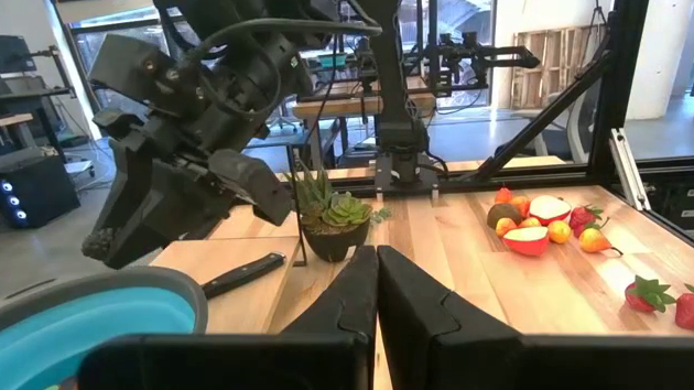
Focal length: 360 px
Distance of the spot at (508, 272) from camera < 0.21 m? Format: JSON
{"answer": false}
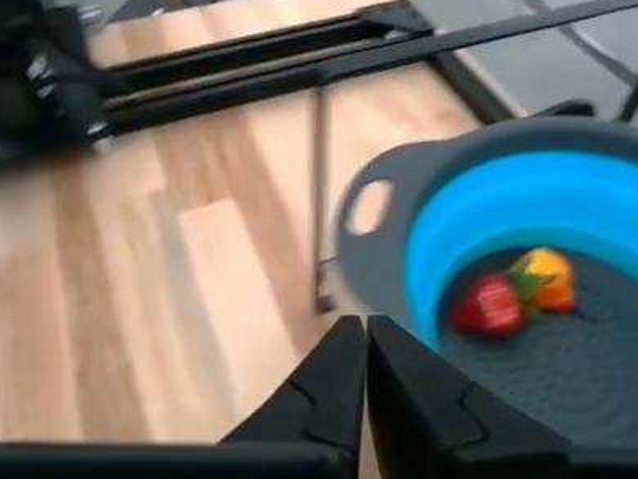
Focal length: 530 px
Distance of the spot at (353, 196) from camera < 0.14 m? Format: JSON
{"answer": false}
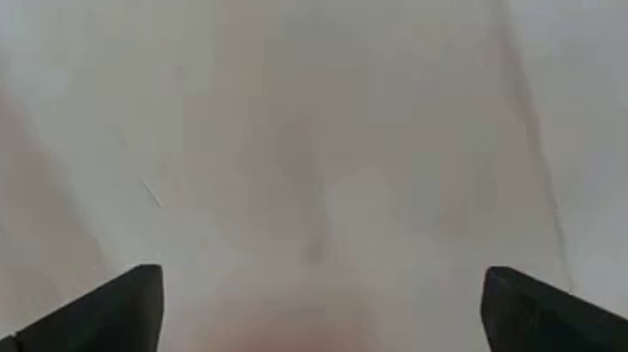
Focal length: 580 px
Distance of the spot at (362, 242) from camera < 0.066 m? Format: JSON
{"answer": false}
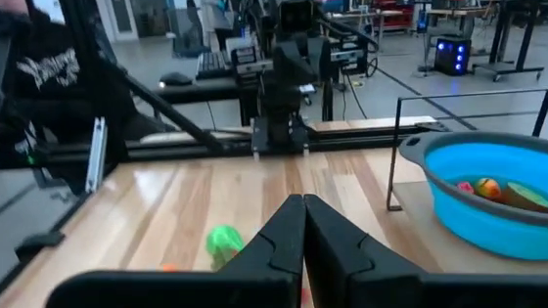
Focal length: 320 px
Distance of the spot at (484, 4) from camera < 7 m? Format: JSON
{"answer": true}
